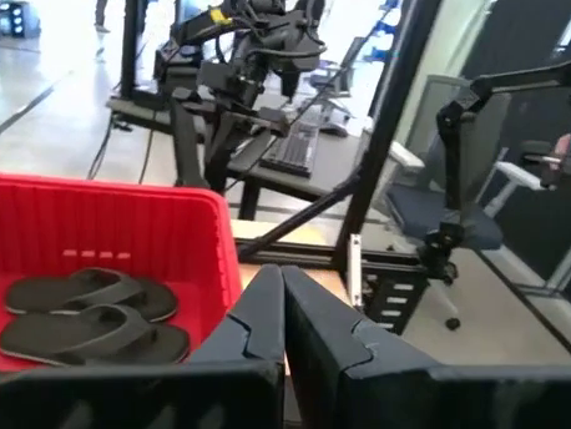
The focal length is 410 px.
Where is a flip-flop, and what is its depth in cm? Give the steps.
Position in the image: (97, 286)
Edges: (9, 288), (175, 297)
Size in the image = √((175 - 9)² + (297 - 288)²) = 166 px
Real size ≈ 26.4 cm
Depth = focal length × real size / size in the image = 410 × 26.4 / 166 = 65.2 cm
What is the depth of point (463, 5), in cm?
332.7
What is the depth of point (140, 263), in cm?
67.4
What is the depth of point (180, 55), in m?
0.72
